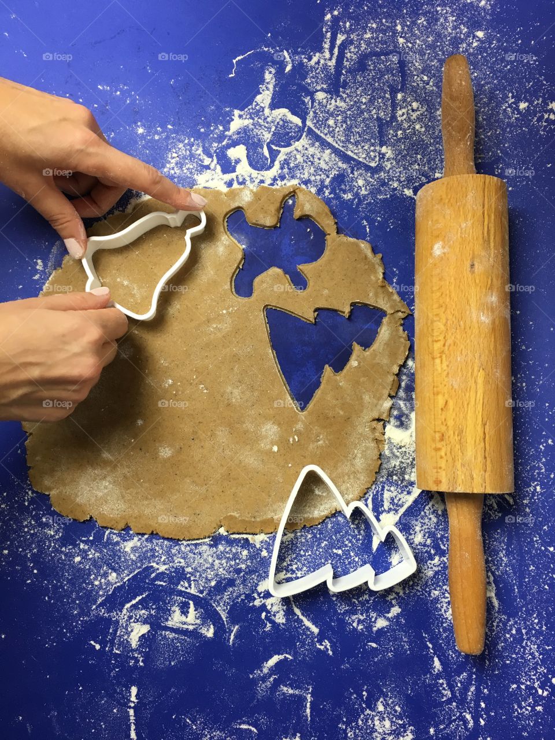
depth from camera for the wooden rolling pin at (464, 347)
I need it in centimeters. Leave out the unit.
46.2
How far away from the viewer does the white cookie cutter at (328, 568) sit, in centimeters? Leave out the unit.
49.4
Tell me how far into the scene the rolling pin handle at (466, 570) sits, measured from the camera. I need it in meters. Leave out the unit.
0.464
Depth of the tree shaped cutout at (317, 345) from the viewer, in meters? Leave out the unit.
0.520
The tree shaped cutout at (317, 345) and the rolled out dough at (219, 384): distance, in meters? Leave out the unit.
0.078
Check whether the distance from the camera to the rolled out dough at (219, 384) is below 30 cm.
no
